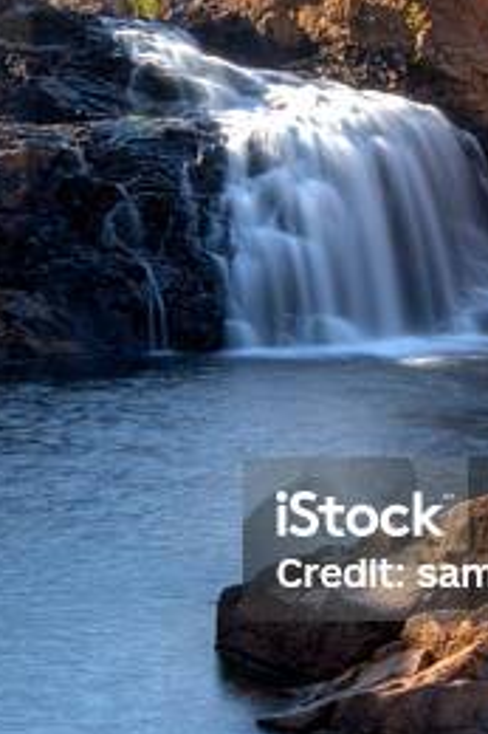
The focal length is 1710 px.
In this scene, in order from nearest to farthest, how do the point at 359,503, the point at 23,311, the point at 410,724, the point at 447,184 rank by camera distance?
the point at 410,724, the point at 359,503, the point at 23,311, the point at 447,184

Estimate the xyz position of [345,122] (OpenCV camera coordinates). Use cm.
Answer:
(240, -580, 4045)

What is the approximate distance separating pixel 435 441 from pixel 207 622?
950 cm

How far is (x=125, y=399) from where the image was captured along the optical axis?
27.8 m

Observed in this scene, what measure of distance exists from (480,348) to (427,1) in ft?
49.2

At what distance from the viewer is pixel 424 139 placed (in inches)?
1628

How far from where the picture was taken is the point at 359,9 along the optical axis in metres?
47.2

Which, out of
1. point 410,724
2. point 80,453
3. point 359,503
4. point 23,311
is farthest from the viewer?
point 23,311

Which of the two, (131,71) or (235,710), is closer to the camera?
(235,710)

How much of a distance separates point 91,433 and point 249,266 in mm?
12087

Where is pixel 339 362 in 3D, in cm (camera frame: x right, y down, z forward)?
(183, -8, 3274)

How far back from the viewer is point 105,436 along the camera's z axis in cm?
2440

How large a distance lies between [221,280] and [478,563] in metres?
22.0

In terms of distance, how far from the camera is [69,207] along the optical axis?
35.0m

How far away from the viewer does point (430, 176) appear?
40628 mm

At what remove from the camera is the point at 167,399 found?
2791 centimetres

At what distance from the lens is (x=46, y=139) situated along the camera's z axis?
118ft

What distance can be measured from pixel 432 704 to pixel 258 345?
23399mm

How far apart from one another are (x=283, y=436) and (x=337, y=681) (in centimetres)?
1191

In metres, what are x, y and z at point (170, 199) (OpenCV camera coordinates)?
(-1.54, -3.53, 36.10)

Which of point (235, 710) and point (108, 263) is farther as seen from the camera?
point (108, 263)

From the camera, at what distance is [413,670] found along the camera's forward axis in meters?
12.5
